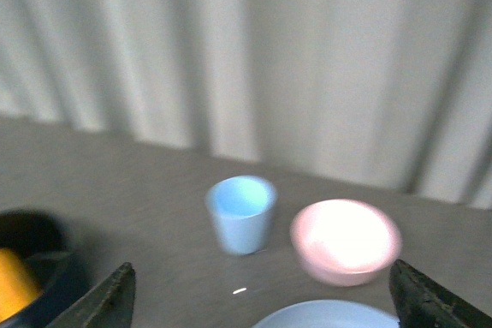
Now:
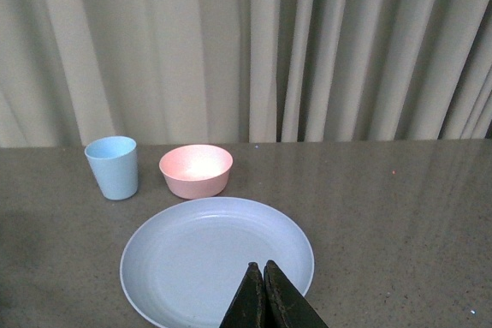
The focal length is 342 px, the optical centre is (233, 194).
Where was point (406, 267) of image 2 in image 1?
out of view
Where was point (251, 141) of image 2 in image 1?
[423, 194]
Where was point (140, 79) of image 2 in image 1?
[294, 93]
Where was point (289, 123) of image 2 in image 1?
[489, 185]
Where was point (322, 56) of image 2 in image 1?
out of view
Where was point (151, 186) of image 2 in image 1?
[282, 240]
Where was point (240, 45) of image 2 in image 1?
[448, 71]
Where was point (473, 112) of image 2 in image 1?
out of view
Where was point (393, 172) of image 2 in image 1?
out of view
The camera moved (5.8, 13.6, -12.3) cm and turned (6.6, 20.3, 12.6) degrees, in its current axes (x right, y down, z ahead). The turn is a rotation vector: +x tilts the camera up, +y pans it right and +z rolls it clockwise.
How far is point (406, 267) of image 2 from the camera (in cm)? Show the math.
Same point in image 1: out of view, so can't triangulate
Depth by eye ≈ 42.3 cm
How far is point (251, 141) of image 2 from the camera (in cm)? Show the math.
Same point in image 1: (423, 194)
Lens distortion: small
With the camera's turn undone = (423, 194) rotated by (-6.6, -20.3, -12.6) degrees = (287, 207)
Parallax in y = 207 - 141 = 66 px
Pixels from centre = 207 - 194 = 13 px
Depth = (focal length * move down - pixels from centre * move ahead) / parallax = (342 * 13.6 - 13 * (-12.3)) / 66 = (4651.2 - (-159.9)) / 66 = 4811.1 / 66 = 72.9 cm
